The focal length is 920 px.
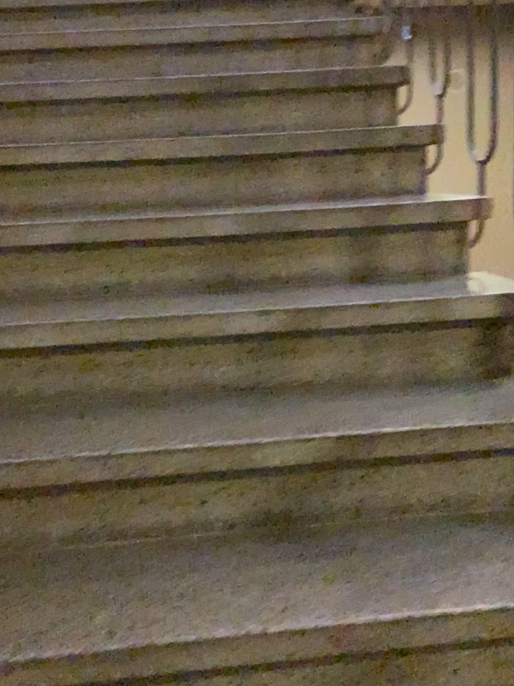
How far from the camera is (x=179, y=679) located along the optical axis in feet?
4.14

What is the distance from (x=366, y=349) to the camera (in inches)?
71.2

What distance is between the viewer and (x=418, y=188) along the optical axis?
7.46ft

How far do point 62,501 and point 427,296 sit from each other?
834 mm

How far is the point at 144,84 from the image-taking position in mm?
2558

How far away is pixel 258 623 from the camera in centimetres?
123

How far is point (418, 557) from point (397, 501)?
16 centimetres

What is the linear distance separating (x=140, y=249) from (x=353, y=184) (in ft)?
1.92

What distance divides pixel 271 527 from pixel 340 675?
0.30m

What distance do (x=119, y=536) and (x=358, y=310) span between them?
0.65 metres

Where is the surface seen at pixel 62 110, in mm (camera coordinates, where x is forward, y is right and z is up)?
(2488, -521, 623)

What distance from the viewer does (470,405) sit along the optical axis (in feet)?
5.29

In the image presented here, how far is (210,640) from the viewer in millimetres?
1222

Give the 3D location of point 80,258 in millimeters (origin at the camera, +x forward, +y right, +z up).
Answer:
(2024, -387, 185)

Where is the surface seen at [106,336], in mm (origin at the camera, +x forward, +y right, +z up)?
(1733, -283, 12)

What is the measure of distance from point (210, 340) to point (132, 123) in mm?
923

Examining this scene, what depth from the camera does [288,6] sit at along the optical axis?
296 centimetres

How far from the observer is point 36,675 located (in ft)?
3.96
